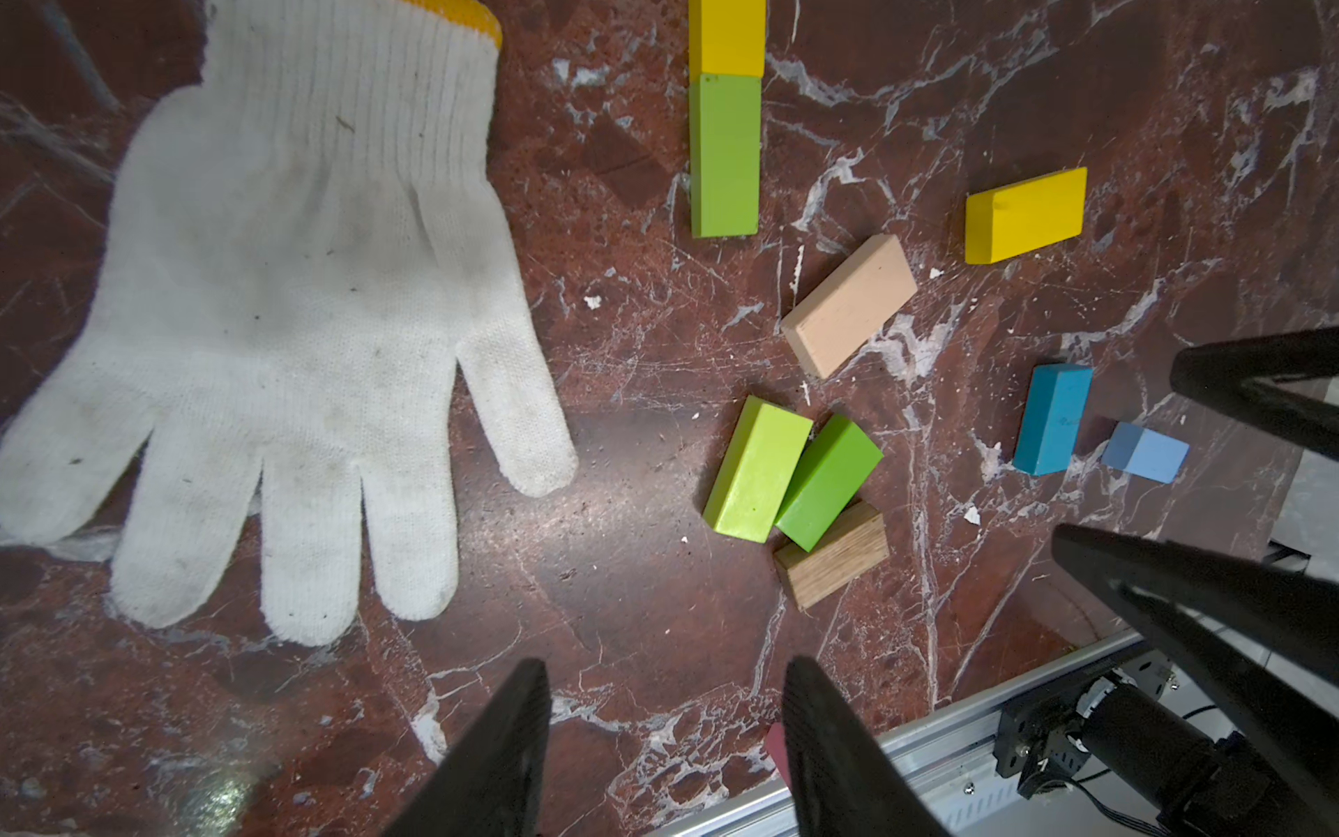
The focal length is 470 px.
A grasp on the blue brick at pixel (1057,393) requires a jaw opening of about 3.2 centimetres.
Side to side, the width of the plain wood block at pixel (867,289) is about 3.3 centimetres.
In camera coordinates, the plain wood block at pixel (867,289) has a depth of 20.6 centimetres.
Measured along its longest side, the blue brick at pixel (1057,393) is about 6.2 centimetres.
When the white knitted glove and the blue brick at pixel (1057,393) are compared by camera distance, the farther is the blue brick.
